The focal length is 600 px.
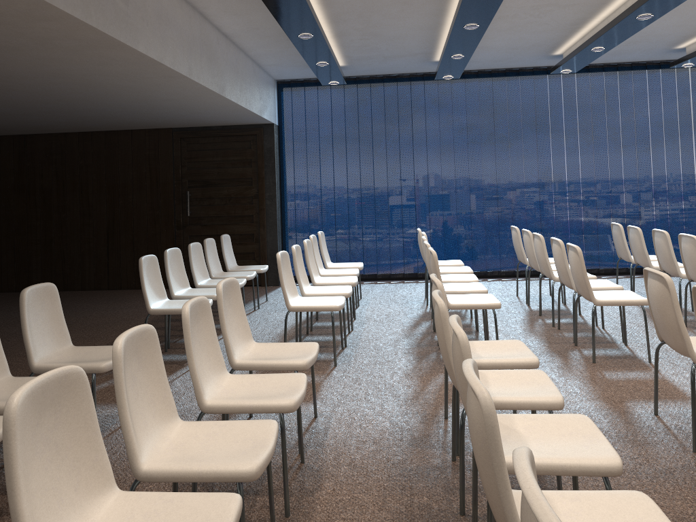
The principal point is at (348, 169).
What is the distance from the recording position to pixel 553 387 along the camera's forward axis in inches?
107

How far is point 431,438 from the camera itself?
131 inches

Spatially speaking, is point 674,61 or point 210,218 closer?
point 674,61

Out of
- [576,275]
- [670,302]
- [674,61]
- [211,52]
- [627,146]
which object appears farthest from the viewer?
[627,146]

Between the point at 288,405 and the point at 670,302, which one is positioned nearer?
the point at 288,405

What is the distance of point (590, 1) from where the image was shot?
578cm

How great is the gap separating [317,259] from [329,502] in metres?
4.32

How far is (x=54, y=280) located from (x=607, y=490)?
918cm

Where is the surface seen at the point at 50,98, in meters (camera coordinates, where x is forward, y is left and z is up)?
(6.19, 3.09, 0.73)

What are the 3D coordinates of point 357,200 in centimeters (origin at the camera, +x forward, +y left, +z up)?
(913, -15, -49)

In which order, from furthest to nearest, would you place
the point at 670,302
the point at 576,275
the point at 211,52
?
the point at 211,52 > the point at 576,275 > the point at 670,302

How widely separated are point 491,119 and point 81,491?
8.01 m

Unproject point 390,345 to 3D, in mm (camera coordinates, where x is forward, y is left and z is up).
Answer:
(5328, -380, -1580)

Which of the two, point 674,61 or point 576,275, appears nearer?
point 576,275

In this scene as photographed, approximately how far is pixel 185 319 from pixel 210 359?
383 millimetres

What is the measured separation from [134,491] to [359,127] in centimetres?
739

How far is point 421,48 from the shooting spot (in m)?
7.51

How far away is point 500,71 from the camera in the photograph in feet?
29.6

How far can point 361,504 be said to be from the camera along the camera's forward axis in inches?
104

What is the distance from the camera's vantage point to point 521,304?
22.7ft

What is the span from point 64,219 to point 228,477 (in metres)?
8.27

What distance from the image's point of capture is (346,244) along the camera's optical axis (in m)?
9.13

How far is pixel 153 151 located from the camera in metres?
9.16
